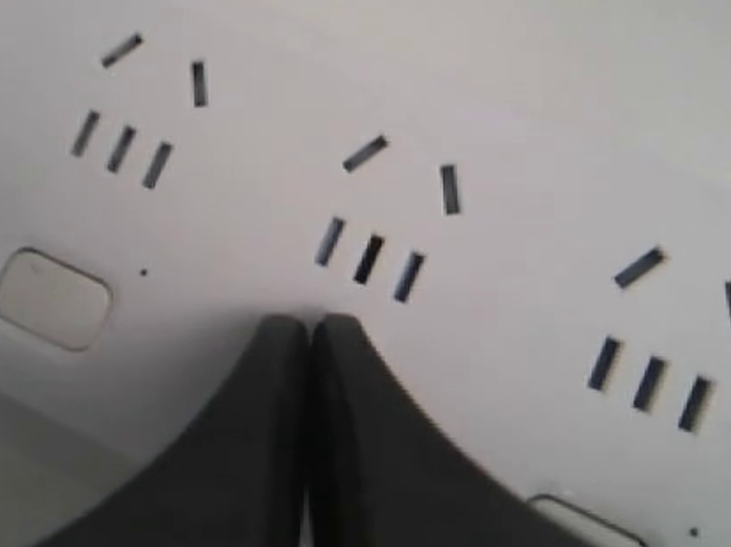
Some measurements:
the strip at (x=331, y=242) / the point at (x=488, y=219) distance	23 mm
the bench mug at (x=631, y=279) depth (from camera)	no bench mug in view
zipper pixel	zipper not visible
